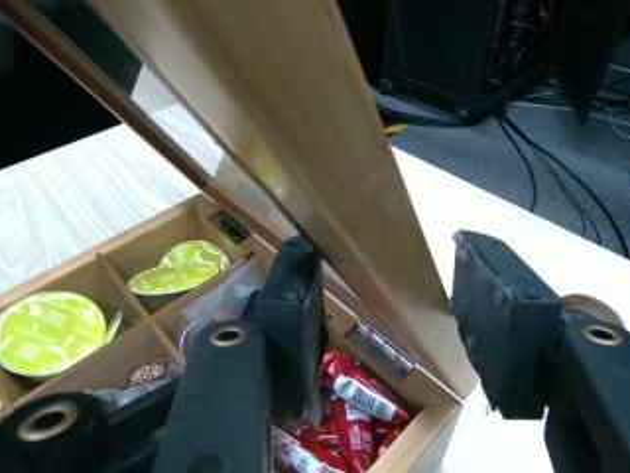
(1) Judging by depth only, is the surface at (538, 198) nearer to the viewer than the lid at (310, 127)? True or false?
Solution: false
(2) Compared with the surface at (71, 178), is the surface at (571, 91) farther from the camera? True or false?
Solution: true
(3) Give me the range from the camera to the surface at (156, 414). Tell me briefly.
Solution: About 0.065 metres from the camera.
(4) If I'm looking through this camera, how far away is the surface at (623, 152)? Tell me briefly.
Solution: Looks like 1.495 metres.
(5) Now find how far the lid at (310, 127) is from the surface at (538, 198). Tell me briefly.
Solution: Roughly 1.498 metres.
